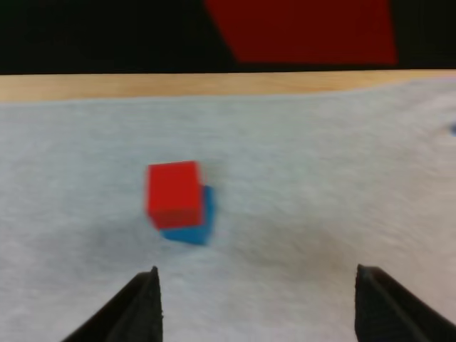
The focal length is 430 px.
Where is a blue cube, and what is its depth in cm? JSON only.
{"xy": [194, 234], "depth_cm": 36.6}
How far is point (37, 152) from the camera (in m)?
0.435
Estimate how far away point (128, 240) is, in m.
0.389
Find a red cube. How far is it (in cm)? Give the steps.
Location: (174, 188)
Endpoints: (147, 197), (202, 192)
Size in pixels = sqrt((202 - 147)^2 + (197 - 192)^2) = 55 px
Physical size ≈ 4.0 cm
Depth = focal length * physical size / size in pixels = 430 * 4.0 / 55 = 31.3 cm
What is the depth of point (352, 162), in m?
0.418
